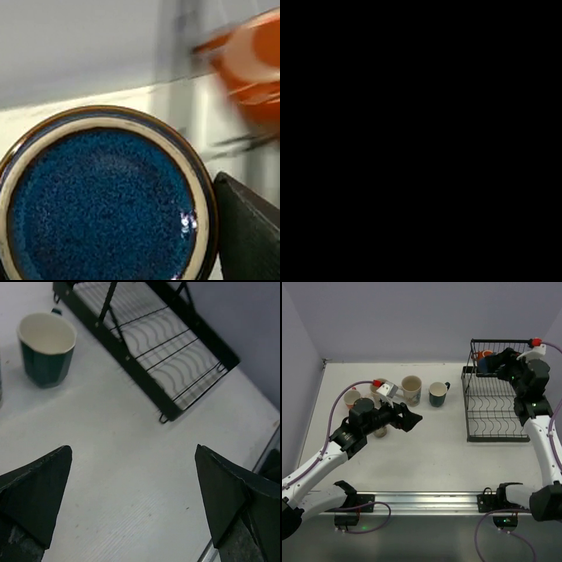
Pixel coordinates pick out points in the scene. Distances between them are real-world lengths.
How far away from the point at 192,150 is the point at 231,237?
0.076 feet

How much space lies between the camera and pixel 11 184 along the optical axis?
11.6cm

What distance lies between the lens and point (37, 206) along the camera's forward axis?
0.117 metres

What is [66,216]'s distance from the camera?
0.383ft

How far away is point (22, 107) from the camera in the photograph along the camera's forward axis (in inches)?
28.92

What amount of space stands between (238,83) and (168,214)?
180 mm

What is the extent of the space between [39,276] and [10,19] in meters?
0.529

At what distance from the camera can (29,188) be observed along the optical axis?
117 millimetres

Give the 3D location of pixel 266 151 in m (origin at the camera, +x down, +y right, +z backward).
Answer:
(0.011, 0.128, -0.520)

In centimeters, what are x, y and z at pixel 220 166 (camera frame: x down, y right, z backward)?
(2.8, 8.5, -55.0)

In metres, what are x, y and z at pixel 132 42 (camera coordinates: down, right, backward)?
(-0.120, -0.010, -0.610)

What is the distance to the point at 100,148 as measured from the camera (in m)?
0.120

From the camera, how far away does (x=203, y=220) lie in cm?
11.9

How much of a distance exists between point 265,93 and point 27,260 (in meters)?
0.197

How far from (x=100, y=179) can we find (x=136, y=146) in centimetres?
1.2

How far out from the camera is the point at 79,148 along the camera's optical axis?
4.72 inches

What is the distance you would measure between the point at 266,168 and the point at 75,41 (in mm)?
279

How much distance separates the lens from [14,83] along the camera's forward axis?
0.708 metres
